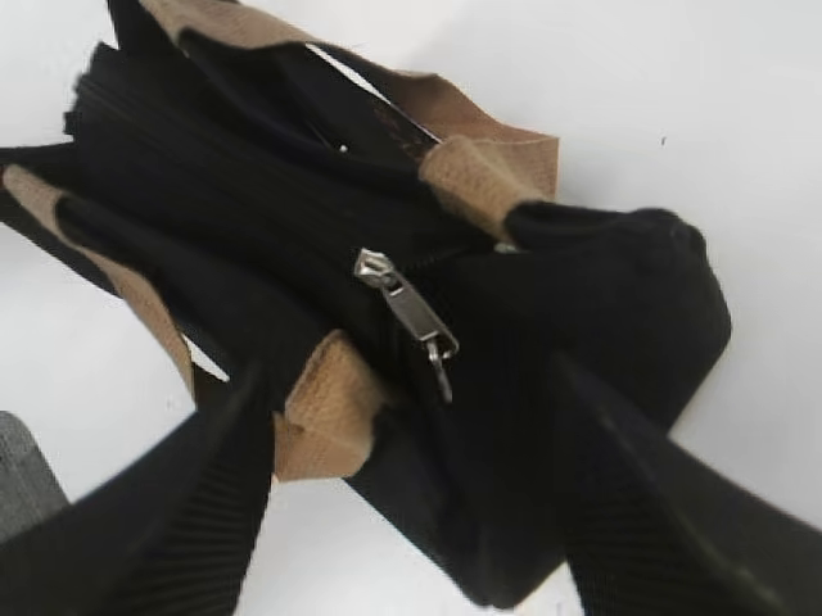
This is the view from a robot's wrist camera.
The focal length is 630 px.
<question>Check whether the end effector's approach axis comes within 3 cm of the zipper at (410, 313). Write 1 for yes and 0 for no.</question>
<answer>1</answer>
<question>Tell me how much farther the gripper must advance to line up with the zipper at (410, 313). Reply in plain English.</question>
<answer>Along where the gripper points, the separation between its tips and the zipper at (410, 313) is 7.5 cm.</answer>
